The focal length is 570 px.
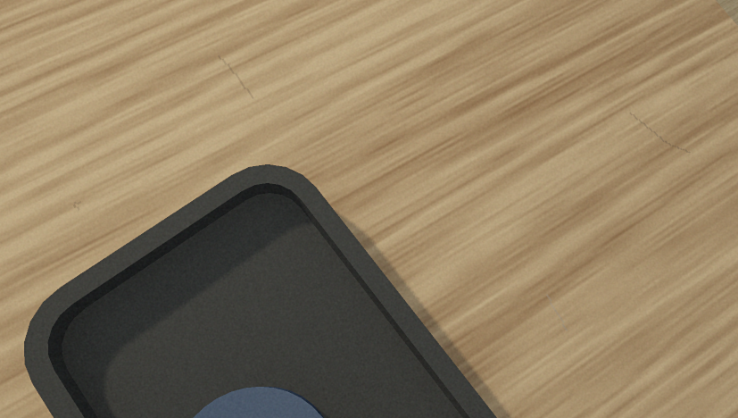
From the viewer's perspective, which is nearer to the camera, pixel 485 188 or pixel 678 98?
pixel 485 188

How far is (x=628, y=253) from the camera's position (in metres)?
0.214

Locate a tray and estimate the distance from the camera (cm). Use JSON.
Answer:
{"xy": [243, 320], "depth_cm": 19.0}

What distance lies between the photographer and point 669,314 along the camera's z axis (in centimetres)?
20.8

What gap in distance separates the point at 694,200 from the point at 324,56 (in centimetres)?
15.5

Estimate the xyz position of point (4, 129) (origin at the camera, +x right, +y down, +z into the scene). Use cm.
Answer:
(-13.0, -2.9, 20.4)

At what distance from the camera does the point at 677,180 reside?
0.225 meters

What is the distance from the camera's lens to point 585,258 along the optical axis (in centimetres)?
21.1

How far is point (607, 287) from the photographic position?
209 mm

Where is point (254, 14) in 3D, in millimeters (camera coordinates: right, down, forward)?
(-46, -77, 228)

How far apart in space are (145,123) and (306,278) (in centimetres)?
8.3

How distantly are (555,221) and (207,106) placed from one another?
0.138 meters

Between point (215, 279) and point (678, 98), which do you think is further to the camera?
point (678, 98)

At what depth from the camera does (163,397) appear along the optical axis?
0.180 m

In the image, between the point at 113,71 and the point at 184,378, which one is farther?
the point at 113,71

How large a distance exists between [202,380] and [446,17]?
6.62 inches

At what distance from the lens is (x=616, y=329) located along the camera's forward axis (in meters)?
0.204

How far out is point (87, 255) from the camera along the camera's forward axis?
0.635 ft
